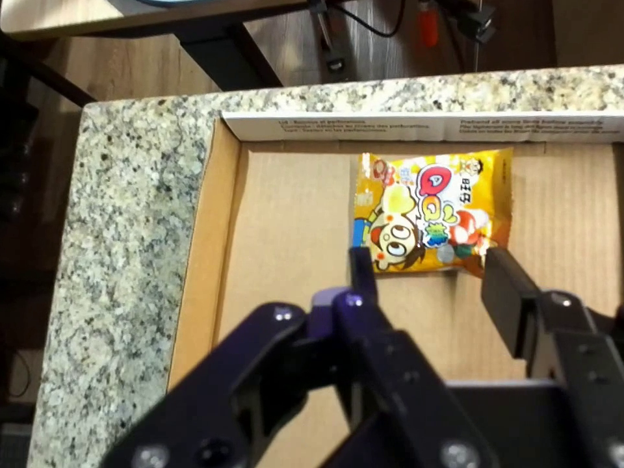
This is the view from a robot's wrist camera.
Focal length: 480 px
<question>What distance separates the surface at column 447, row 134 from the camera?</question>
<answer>~34.3 centimeters</answer>
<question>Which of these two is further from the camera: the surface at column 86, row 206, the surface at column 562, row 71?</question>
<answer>the surface at column 86, row 206</answer>
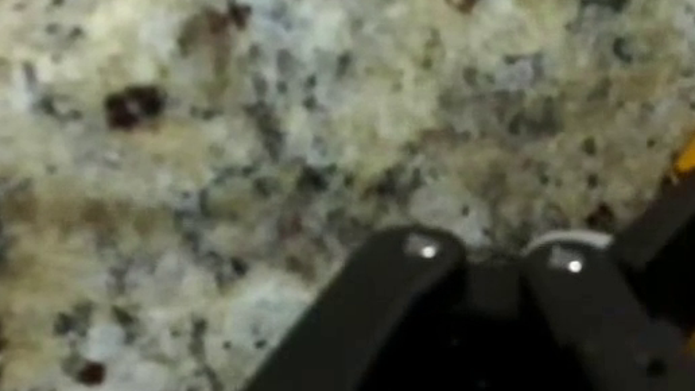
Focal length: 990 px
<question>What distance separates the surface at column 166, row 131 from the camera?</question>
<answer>~13.6 centimeters</answer>
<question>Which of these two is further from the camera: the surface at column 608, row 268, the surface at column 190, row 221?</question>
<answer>the surface at column 190, row 221</answer>
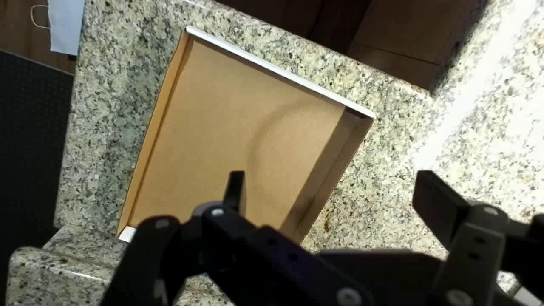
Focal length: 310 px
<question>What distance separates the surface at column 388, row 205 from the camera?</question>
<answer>~61.1 centimeters</answer>
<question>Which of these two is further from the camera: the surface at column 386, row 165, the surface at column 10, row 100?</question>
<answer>the surface at column 10, row 100</answer>
